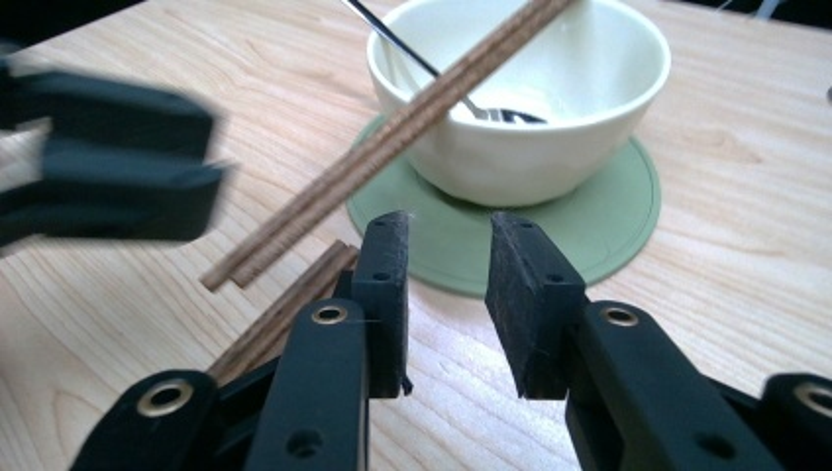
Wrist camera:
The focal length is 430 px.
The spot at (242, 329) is 0.0 in above the table.
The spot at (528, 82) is 1.1 in above the table.
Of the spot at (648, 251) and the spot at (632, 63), the spot at (648, 251) is lower.
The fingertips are 2.6 in off the table.
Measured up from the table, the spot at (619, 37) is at 2.4 in.
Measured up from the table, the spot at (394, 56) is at 2.3 in.
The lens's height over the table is 6.2 in.
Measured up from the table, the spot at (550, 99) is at 0.9 in.
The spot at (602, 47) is 2.1 in above the table.
